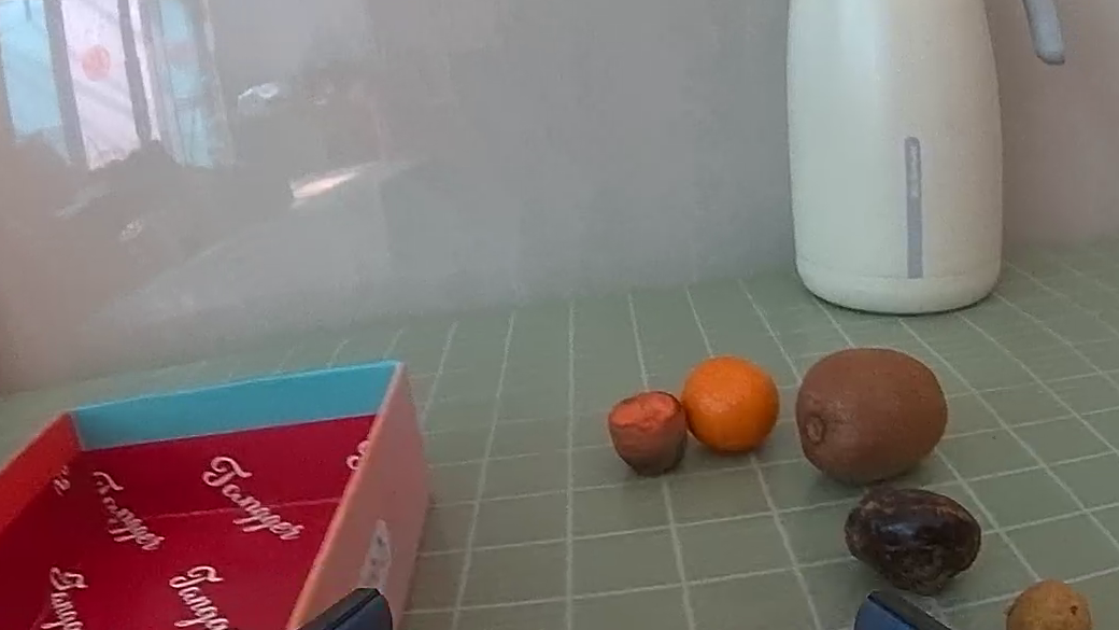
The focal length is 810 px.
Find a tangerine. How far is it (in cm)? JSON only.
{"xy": [730, 399], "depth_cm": 31.1}
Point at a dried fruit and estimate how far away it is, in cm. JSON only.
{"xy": [921, 540], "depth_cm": 21.4}
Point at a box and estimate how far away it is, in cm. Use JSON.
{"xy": [143, 530], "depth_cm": 31.1}
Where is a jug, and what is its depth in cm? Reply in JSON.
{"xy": [891, 68], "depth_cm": 38.6}
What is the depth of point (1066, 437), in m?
0.299
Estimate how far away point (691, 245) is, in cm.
54.4
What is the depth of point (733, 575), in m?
0.256
